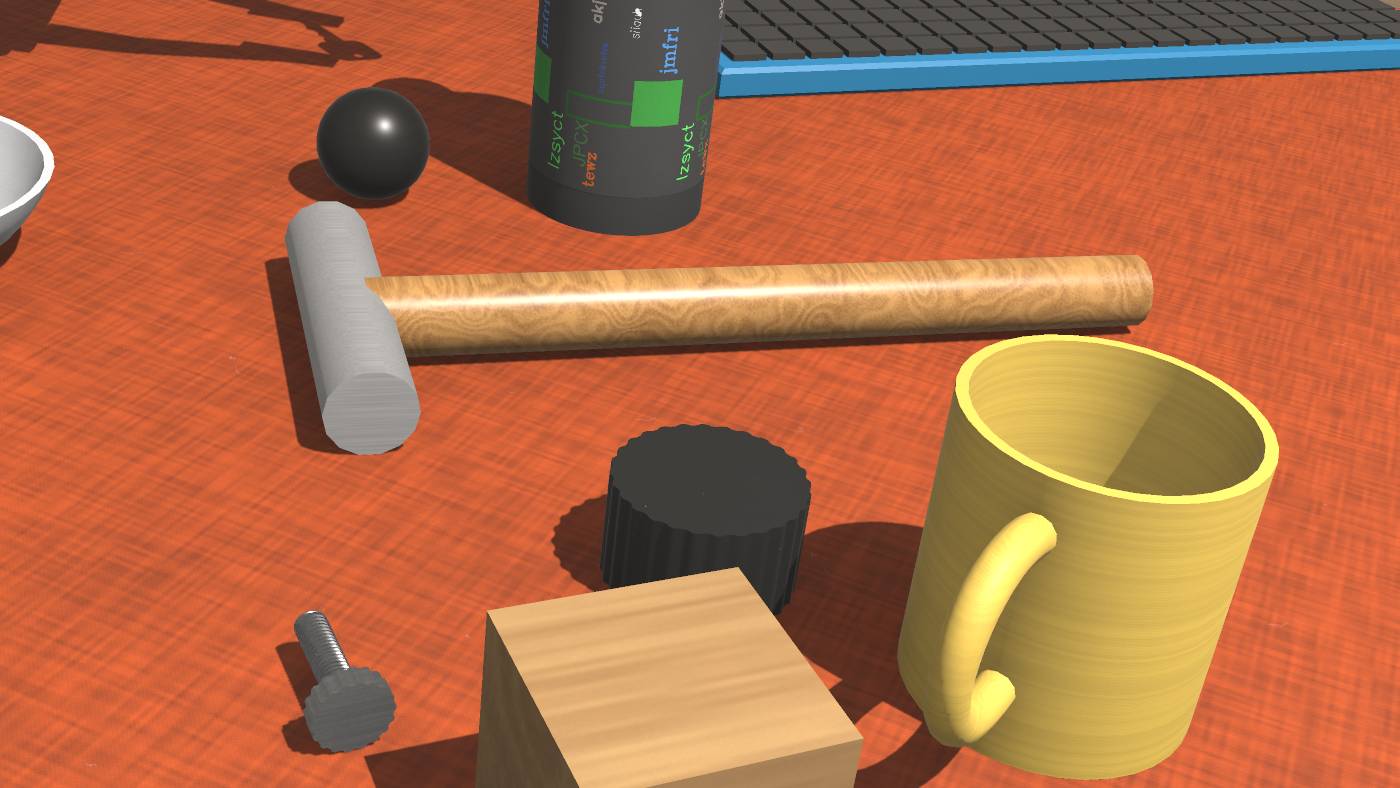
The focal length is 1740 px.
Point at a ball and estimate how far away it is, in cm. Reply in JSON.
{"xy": [373, 143], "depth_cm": 60.1}
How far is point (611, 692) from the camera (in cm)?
32.5
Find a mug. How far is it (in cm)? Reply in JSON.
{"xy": [1089, 552], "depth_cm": 37.1}
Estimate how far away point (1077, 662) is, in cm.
38.5
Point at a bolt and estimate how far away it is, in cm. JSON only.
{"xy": [341, 691], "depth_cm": 37.2}
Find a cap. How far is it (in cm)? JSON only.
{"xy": [705, 510], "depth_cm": 42.6}
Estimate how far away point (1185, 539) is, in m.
0.37
